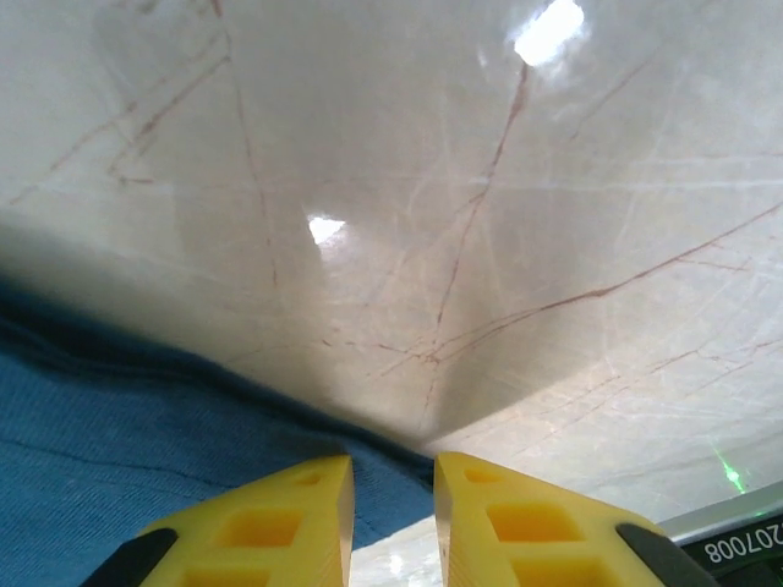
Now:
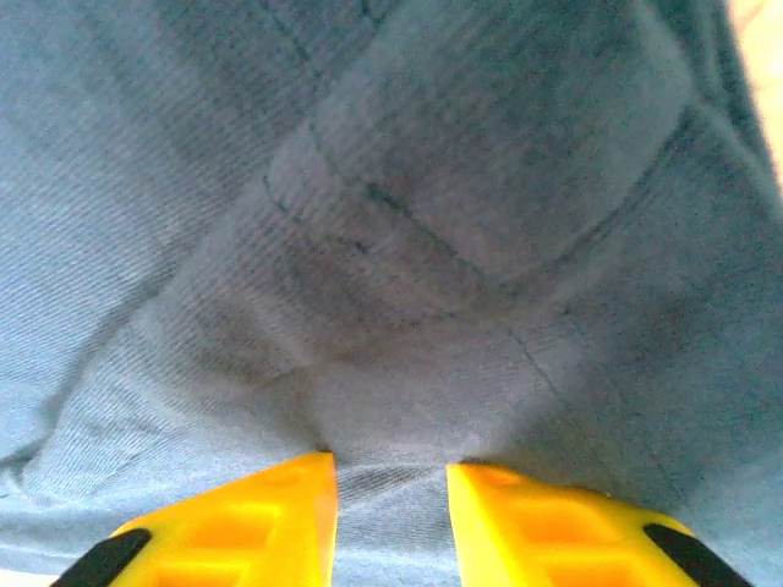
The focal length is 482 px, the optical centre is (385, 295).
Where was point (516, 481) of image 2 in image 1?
moved
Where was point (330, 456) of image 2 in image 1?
moved
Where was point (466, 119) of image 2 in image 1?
out of view
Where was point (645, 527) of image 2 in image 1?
on the gripper
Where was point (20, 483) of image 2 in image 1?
out of view
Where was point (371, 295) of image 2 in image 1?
out of view
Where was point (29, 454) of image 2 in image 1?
out of view
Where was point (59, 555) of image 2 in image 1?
out of view
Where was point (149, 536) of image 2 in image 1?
on the gripper
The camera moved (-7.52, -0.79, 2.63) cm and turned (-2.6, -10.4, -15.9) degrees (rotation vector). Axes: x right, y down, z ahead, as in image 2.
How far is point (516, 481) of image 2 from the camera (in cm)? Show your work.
Same point in image 1: it moved, so can't triangulate
Estimated depth ≈ 7.6 cm
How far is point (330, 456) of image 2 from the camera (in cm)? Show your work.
Same point in image 1: it moved, so can't triangulate
Estimated depth ≈ 8.6 cm
